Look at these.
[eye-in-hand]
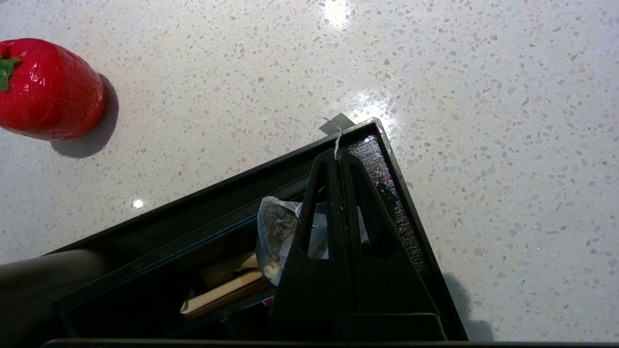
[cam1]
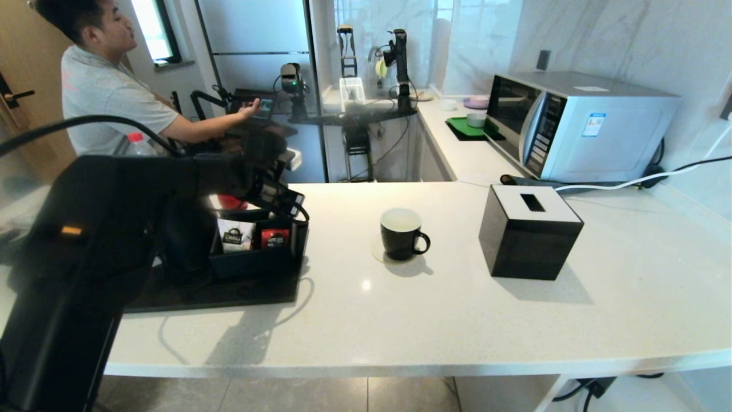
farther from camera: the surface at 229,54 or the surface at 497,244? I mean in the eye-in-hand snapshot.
the surface at 229,54
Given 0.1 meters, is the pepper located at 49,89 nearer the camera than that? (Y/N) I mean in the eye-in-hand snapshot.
N
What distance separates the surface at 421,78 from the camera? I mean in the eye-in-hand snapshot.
0.202 meters
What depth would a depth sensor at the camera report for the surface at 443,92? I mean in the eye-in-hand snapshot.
0.198 meters
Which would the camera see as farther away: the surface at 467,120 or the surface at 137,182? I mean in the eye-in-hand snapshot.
the surface at 137,182
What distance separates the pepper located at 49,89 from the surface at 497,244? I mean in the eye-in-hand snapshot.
0.302 meters
